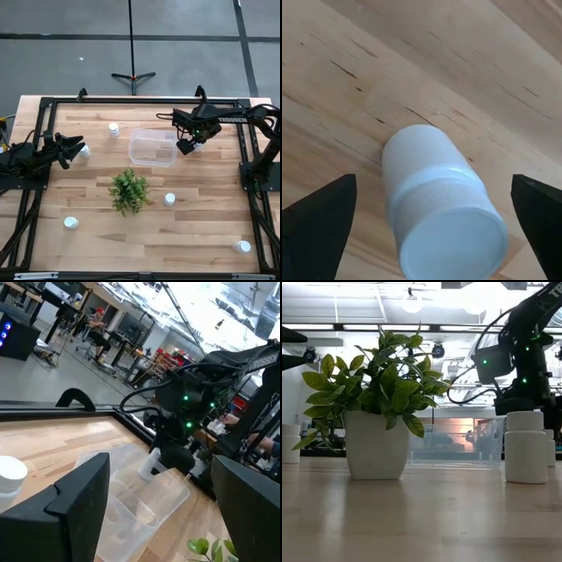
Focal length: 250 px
side-to-side offset of the upright white pill bottle seen at (438, 204) from fingertips
Answer in cm. It comes to 0.3 cm left.
